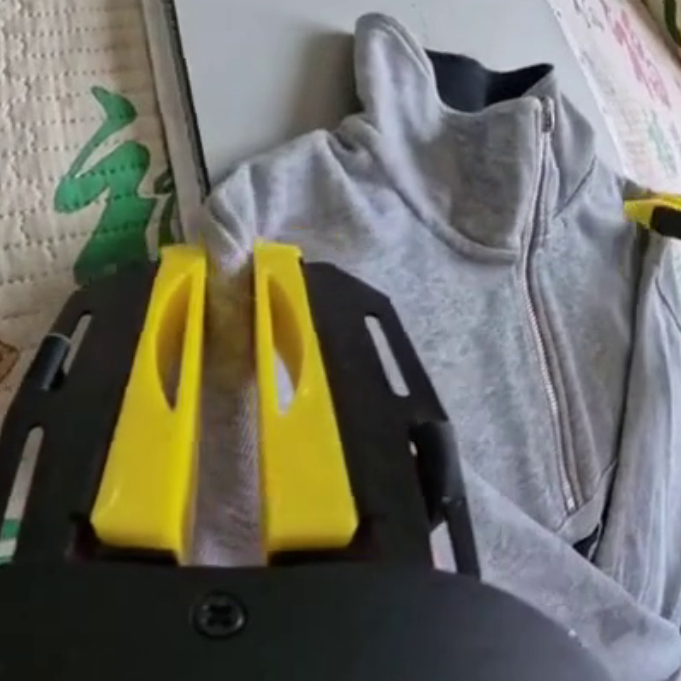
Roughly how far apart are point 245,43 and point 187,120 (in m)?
0.063

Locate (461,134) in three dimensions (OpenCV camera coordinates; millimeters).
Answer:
(83, -128, 292)

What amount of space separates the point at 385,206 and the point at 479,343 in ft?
0.344

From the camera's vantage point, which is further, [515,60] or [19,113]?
[515,60]

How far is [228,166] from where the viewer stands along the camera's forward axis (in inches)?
8.55

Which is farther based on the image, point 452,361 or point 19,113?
point 452,361

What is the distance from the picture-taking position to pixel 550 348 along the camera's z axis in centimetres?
33.9

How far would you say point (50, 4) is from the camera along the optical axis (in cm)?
19.1

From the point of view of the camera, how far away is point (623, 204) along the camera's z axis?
17.45 inches

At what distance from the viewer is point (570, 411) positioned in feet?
1.146

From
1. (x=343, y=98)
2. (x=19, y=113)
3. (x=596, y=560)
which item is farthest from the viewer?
(x=596, y=560)

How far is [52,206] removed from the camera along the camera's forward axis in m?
0.190

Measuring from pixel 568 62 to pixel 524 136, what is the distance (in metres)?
0.325

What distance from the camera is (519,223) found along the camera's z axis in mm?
301

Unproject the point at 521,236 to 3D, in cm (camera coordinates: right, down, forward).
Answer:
(12.1, -6.3, 30.8)

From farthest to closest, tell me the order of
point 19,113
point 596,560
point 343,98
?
point 596,560
point 343,98
point 19,113

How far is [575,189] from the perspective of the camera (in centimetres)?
36.8

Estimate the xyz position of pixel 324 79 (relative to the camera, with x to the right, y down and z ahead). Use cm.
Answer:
(-0.5, -15.4, 26.1)

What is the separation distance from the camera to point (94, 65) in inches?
8.02

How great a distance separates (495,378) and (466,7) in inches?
13.26

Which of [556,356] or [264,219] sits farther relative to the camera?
[556,356]

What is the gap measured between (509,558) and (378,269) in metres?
0.209

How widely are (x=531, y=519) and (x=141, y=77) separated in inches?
14.13
